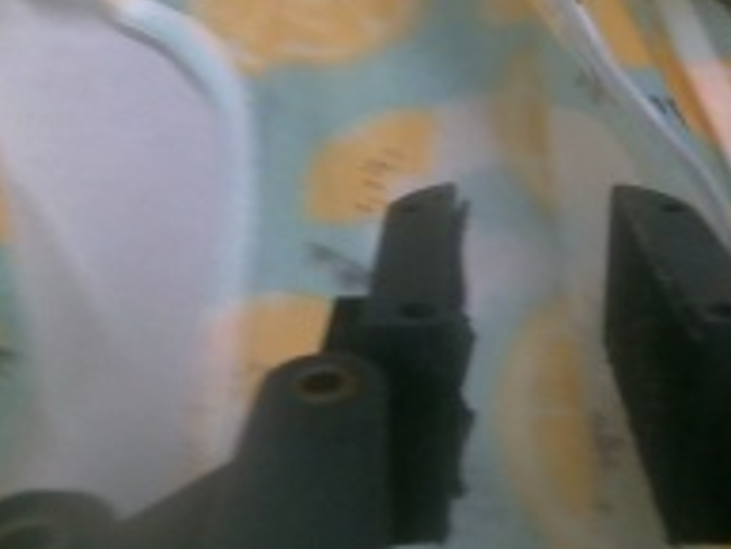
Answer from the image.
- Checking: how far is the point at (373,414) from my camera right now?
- 66mm
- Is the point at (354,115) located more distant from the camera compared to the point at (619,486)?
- yes
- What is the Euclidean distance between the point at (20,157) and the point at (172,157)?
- 31mm
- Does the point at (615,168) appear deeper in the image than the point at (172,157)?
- no
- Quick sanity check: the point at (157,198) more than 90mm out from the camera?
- yes
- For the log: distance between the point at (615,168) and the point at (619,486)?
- 49mm
